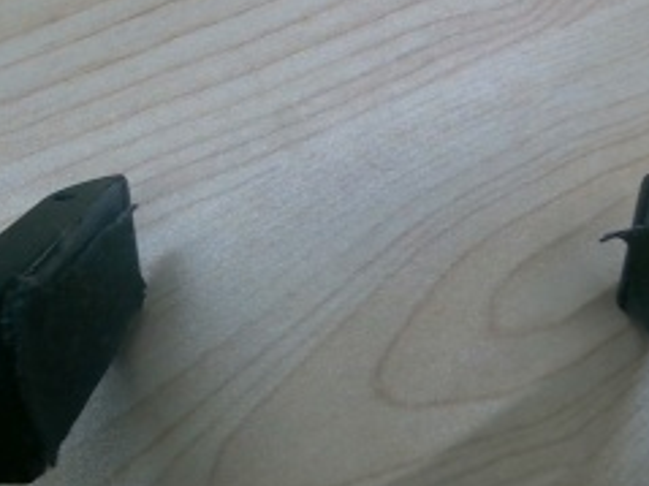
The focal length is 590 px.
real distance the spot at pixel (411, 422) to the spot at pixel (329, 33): 0.077 metres.
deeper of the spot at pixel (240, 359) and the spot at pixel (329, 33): The spot at pixel (329, 33).
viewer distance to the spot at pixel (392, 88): 0.115 metres.
